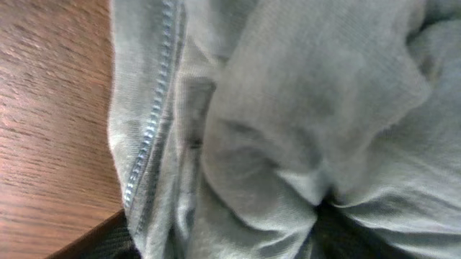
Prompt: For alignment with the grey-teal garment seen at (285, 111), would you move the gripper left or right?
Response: Right.

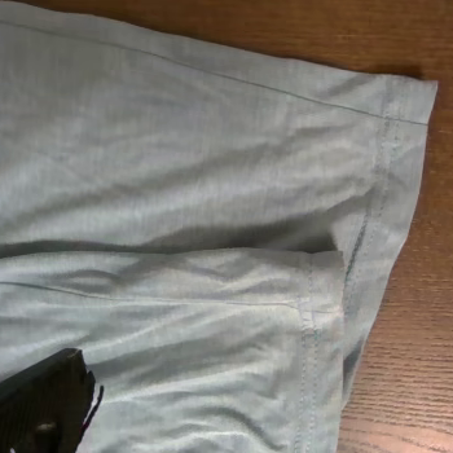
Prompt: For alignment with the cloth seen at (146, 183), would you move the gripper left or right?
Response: Left.

